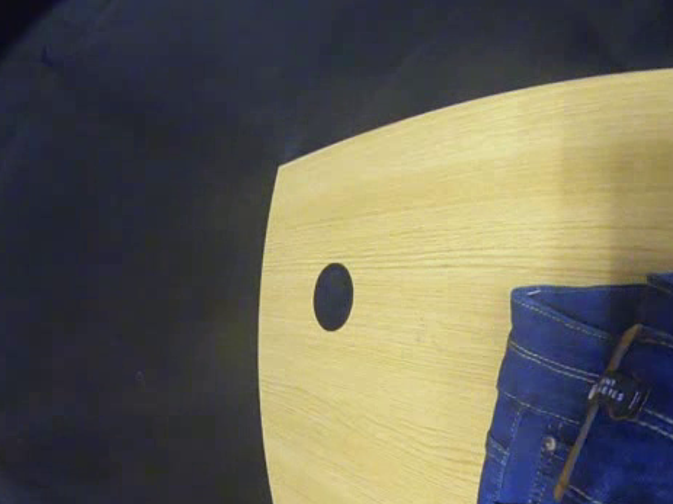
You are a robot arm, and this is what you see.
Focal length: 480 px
Looking through the camera, the spot at pixel (319, 289) is about 44cm away.
Looking through the camera, the spot at pixel (467, 106) is about 33cm away.
Looking through the camera, the spot at pixel (657, 243) is about 18cm away.
Looking through the camera, the spot at pixel (628, 201) is about 20cm away.
Looking through the camera, the spot at pixel (535, 496) is about 20cm away.
Looking through the camera, the spot at pixel (551, 424) is about 20cm away.
The range from the camera to the spot at pixel (339, 366) is 39cm.
Measured point to point, the spot at pixel (657, 243) and the spot at pixel (339, 366) are 28cm apart.
